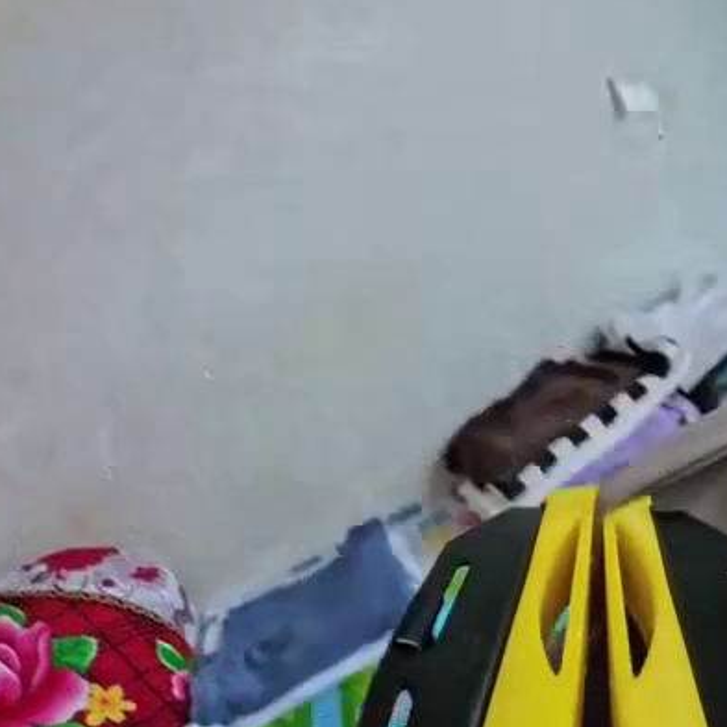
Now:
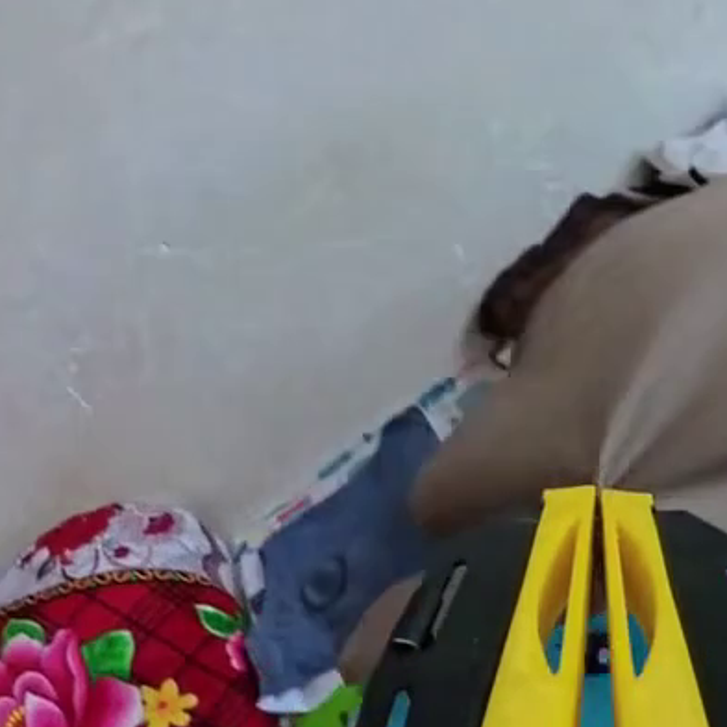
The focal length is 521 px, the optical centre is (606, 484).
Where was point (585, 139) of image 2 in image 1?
[546, 313]
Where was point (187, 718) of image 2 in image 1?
[122, 717]
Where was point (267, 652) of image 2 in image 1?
[205, 689]
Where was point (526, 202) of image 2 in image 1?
[494, 364]
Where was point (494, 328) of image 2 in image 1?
[457, 466]
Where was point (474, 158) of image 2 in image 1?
[453, 321]
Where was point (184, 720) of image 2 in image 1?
[119, 718]
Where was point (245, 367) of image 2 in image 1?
[244, 462]
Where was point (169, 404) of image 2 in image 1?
[177, 478]
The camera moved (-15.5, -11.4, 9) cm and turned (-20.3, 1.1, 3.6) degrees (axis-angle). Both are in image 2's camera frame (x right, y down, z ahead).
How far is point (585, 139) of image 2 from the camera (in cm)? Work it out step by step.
Same point in image 1: (546, 313)
Lens distortion: too large to triangulate
Depth ≈ 88.5 cm
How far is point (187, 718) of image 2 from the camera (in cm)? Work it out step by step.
Same point in image 1: (122, 717)
Lens distortion: too large to triangulate
Depth ≈ 48.7 cm
